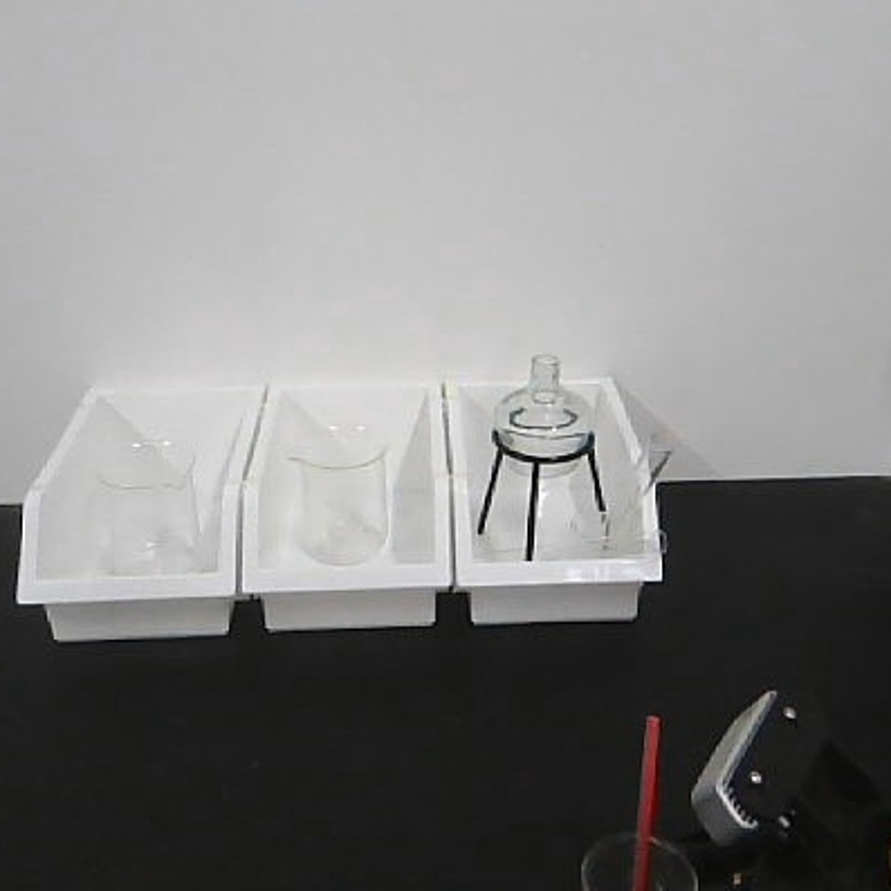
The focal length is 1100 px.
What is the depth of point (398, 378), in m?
0.997
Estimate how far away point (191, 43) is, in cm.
87.5
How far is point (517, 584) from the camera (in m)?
0.826
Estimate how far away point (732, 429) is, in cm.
103.7
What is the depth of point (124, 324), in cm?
96.0
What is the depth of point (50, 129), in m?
0.898
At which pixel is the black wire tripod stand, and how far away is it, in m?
(539, 456), 0.868 m
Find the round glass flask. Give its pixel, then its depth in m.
(548, 434), 0.902 m
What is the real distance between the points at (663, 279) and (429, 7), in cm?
30.4
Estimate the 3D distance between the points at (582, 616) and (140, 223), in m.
0.487
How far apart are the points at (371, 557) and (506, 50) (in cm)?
43.4
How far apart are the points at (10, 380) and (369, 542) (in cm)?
35.4
